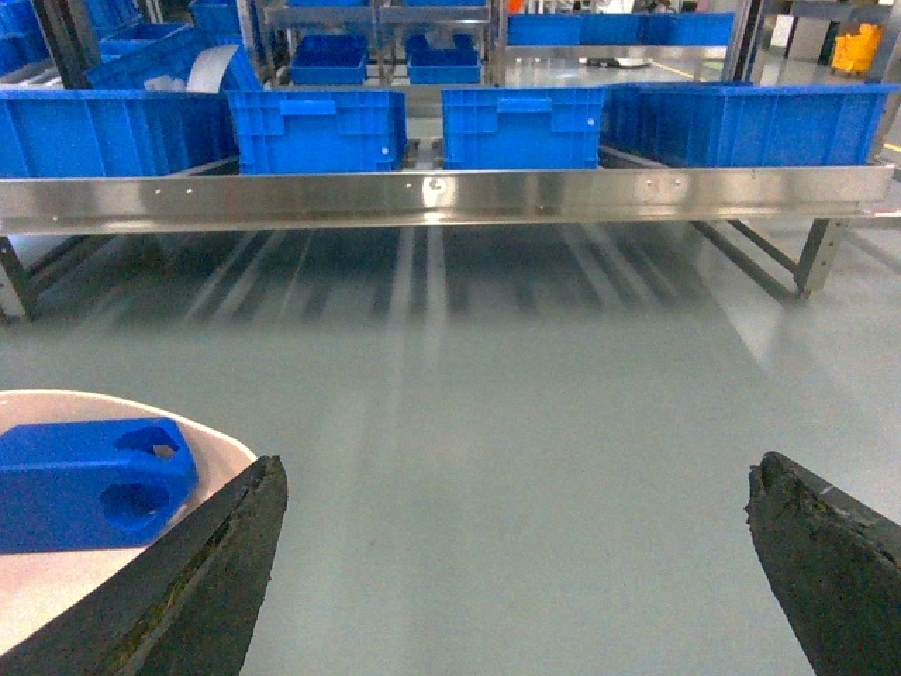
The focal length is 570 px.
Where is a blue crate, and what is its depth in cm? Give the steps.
Pixel: (496, 127)
Edge pixels: (444, 128), (600, 128)
Size in the image = 600 − 444 = 156 px
Physical size ≈ 30.3 cm
Depth = focal length × physical size / size in the image = 570 × 30.3 / 156 = 110.7 cm
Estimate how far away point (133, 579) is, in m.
0.071
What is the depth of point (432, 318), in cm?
134.0
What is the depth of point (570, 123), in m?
1.097
